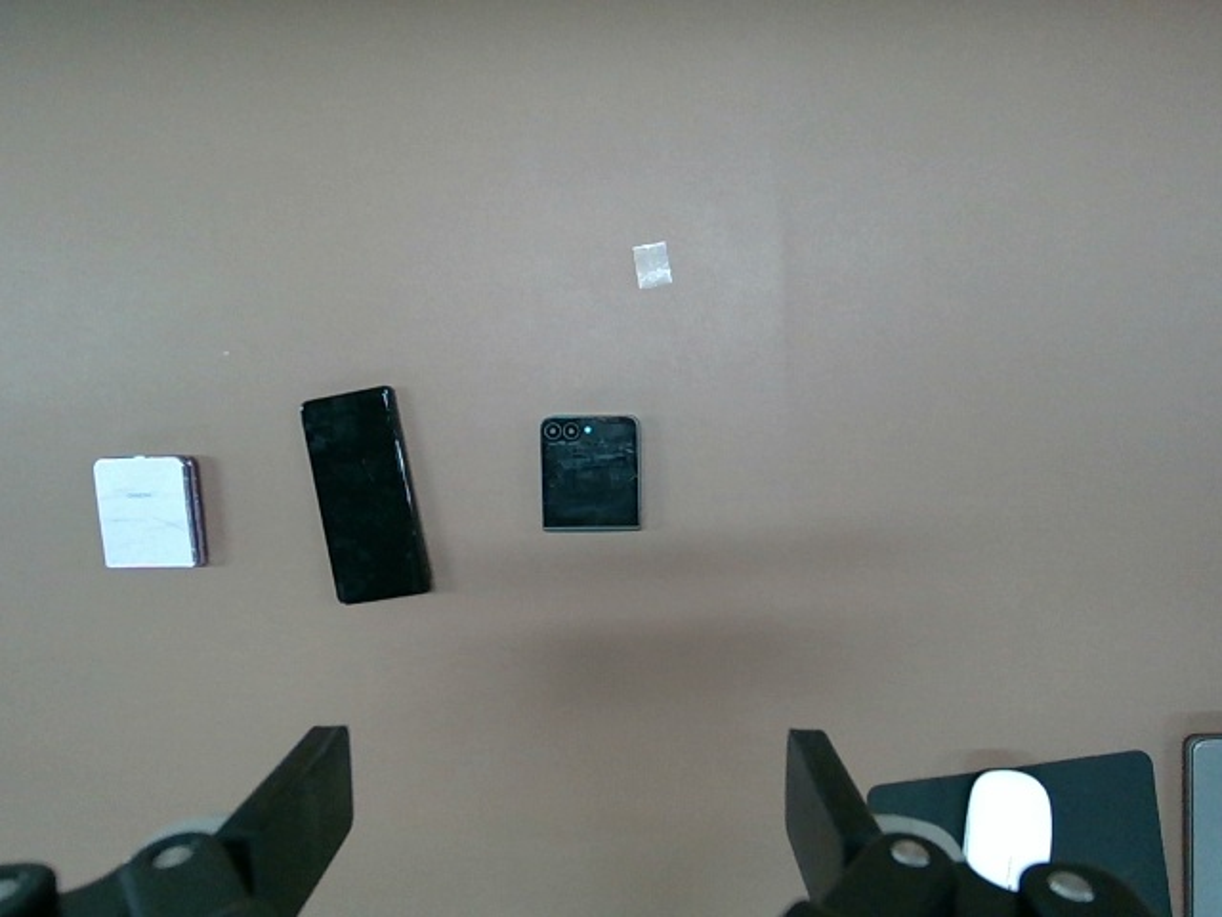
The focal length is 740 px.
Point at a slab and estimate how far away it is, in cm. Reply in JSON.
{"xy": [367, 493], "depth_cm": 55.5}
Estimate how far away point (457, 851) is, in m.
0.586
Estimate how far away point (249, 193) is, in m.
0.542
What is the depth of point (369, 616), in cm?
57.1
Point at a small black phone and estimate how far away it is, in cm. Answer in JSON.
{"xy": [592, 470], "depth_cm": 54.3}
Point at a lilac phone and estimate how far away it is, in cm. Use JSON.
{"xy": [147, 512], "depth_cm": 56.0}
